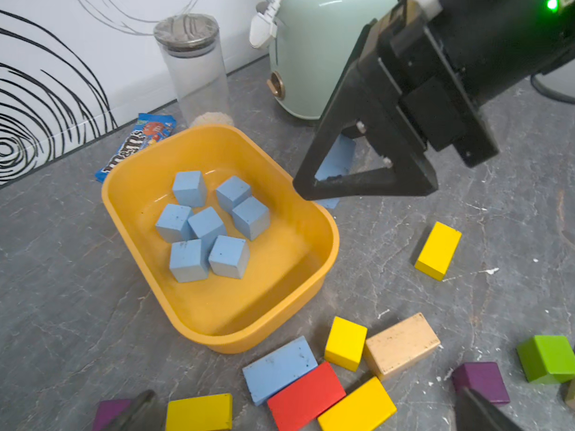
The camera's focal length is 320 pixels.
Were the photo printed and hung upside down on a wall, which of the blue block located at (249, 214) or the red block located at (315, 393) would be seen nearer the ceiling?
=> The red block
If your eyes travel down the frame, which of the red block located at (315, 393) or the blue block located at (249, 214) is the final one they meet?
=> The red block
